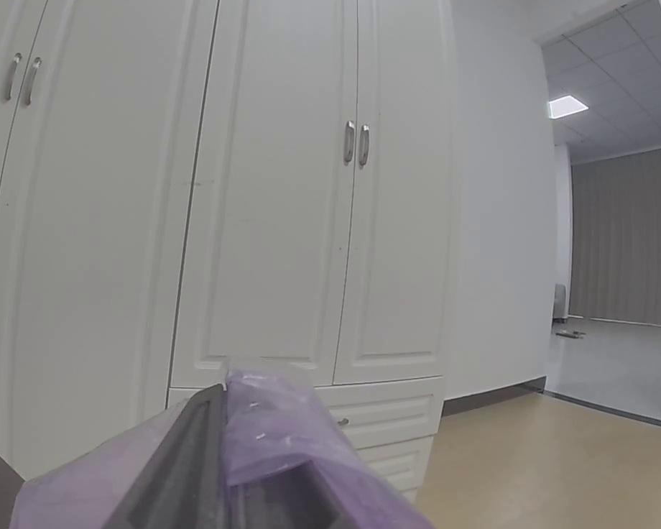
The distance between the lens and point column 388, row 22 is 0.977m.
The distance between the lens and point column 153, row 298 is 0.704m.
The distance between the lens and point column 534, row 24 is 2.348m.
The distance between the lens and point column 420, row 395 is 1.085m.
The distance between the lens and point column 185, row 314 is 0.740m.
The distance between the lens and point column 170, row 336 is 0.727m.
